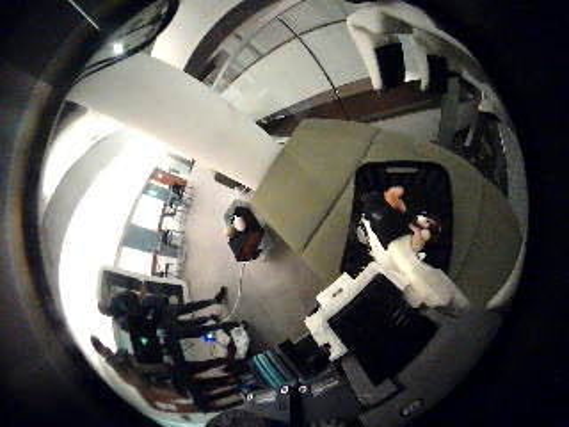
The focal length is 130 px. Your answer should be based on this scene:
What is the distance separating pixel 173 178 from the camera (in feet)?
19.166

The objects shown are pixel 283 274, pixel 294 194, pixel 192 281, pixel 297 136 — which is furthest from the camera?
pixel 192 281

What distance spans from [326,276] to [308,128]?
88.4 centimetres

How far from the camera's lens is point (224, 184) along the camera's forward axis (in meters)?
1.969

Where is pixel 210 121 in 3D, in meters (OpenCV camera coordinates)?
(-0.451, -0.562, 0.682)

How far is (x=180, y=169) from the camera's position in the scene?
7141mm

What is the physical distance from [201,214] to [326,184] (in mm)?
3591

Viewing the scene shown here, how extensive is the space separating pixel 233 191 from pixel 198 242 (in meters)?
1.702

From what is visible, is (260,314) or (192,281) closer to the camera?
(260,314)

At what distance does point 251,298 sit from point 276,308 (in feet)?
1.200

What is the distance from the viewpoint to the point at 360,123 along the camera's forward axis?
1.882 ft

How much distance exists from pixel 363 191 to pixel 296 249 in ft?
1.292

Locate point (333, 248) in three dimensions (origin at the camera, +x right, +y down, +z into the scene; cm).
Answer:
(20.7, 15.2, 51.3)

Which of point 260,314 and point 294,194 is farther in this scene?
point 260,314

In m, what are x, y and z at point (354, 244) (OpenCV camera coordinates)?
(0.237, 0.111, 0.400)

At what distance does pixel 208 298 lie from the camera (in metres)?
1.884

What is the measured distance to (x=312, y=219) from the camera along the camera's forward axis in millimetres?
615

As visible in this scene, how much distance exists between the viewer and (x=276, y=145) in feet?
3.787

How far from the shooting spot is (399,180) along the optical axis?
365 mm

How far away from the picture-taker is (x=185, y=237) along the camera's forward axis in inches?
152.95

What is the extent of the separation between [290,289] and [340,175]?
3.231ft

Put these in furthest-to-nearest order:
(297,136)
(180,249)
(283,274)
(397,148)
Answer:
(180,249)
(283,274)
(297,136)
(397,148)

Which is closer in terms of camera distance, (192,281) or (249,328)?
(249,328)
